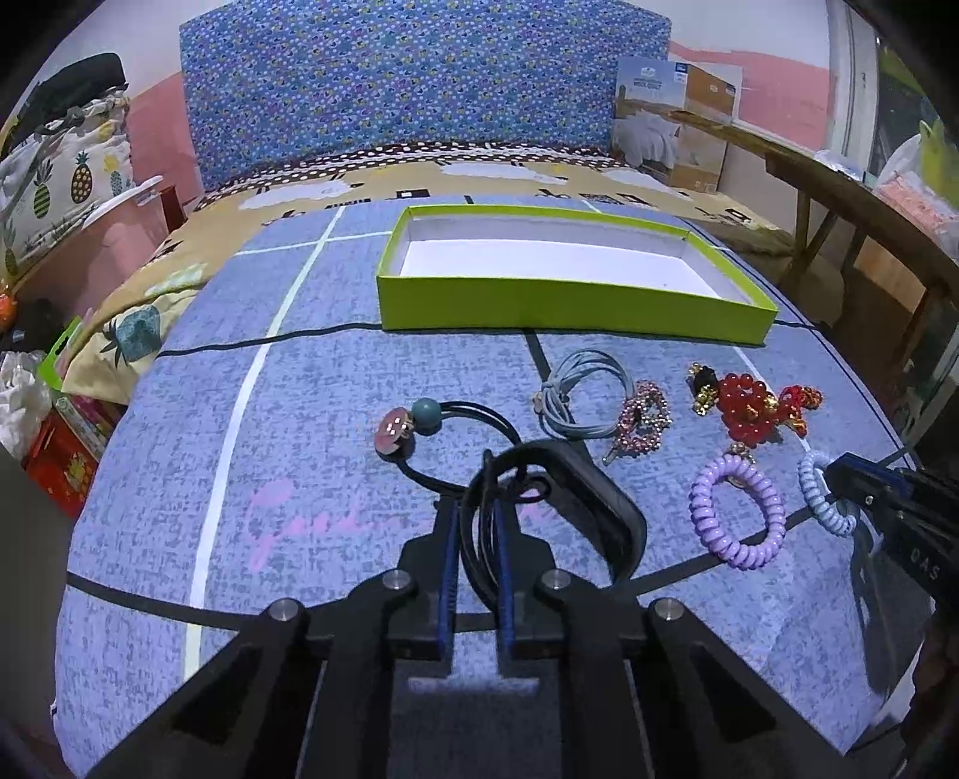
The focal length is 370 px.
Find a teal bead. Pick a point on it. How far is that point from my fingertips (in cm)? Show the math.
Where the fingertips would meet: at (473, 508), depth: about 13.1 cm
Teal bead: at (426, 415), depth: about 15.2 cm
Forward = object depth - fingertip depth = 15.2 - 13.1 = 2.1 cm
Right of the fingertips: about -1.9 cm
Down from the fingertips: about -3.3 cm
Distance = sqrt(forward^2 + right^2 + down^2) = sqrt(2.1^2 + (-1.9)^2 + (-3.3)^2) = 4.3 cm
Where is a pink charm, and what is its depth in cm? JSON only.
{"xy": [394, 433], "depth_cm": 14.4}
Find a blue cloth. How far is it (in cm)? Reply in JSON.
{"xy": [312, 420], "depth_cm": 15.8}
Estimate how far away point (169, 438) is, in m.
0.142
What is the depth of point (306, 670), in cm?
5.8
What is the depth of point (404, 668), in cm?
9.0
